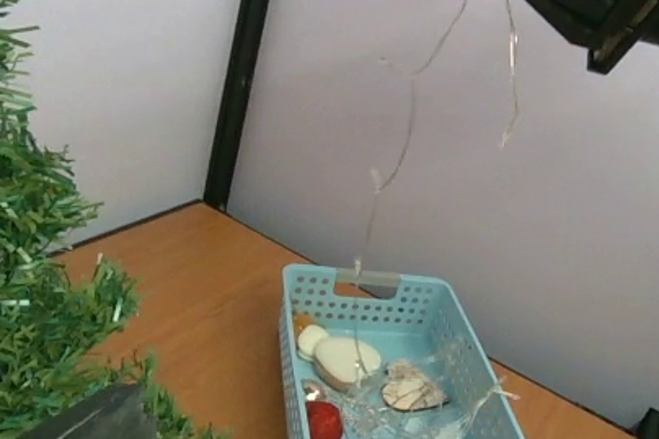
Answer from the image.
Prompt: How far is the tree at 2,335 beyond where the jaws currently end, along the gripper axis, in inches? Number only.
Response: 4.0

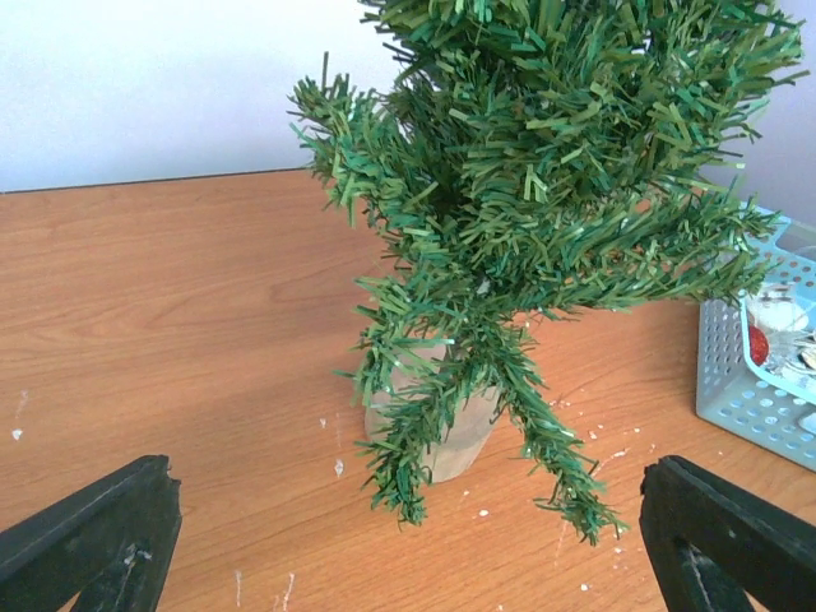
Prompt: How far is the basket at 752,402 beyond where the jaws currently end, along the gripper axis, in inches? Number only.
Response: 10.6

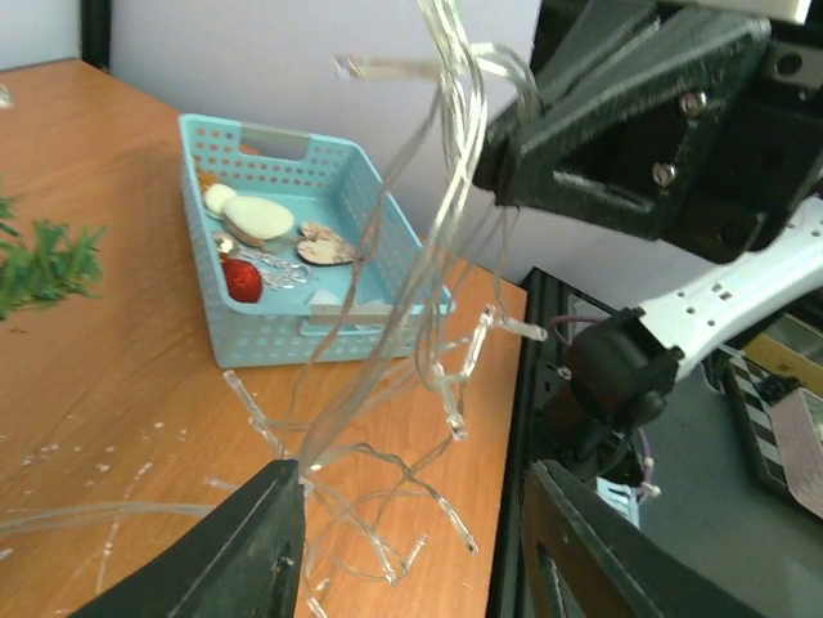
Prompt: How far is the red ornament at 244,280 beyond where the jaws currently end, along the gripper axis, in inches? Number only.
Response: 13.2

